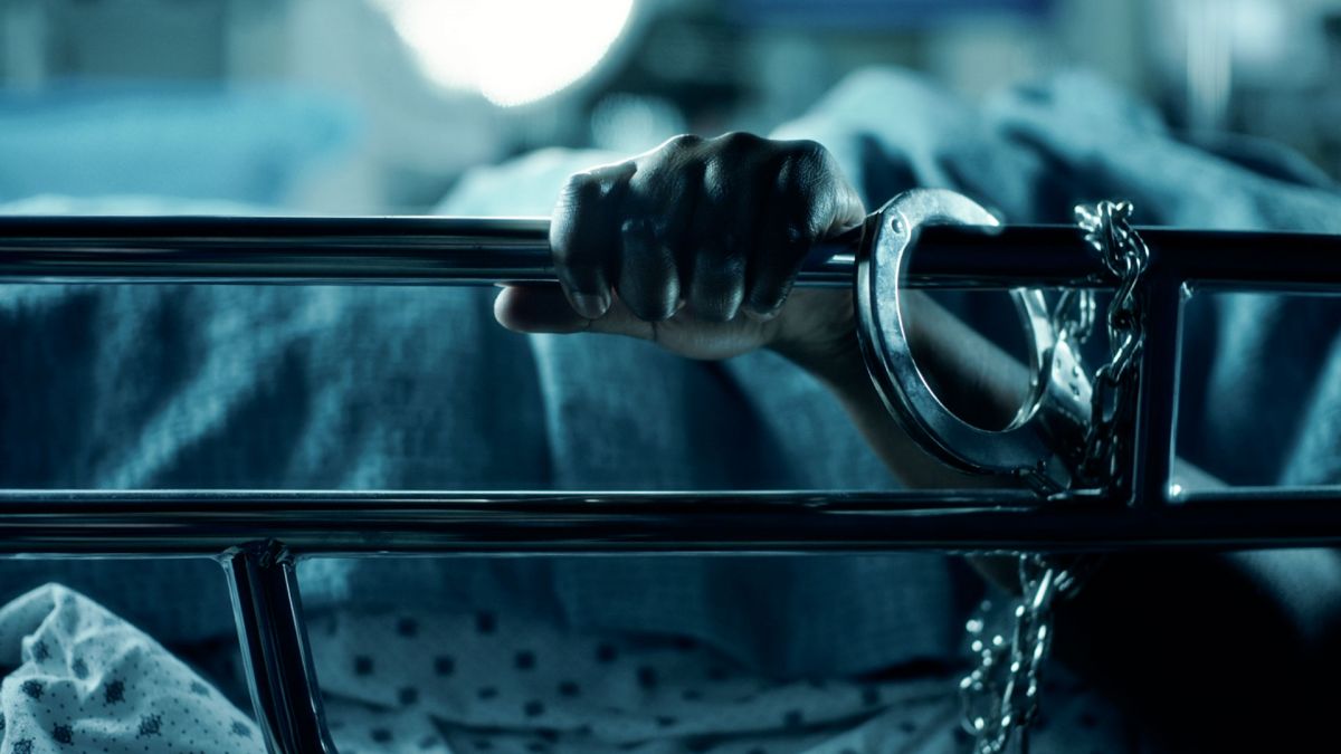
The range from the camera to the vertical bed frame post near 276,649 is 519 millimeters.
From the lens, the metal cuff near 912,393 is about 502 millimeters away.
Taking its longest dimension, the metal cuff near 912,393 measures about 93 millimeters.
Width-wise, the vertical bed frame post near 276,649 comes in at 18 millimeters.
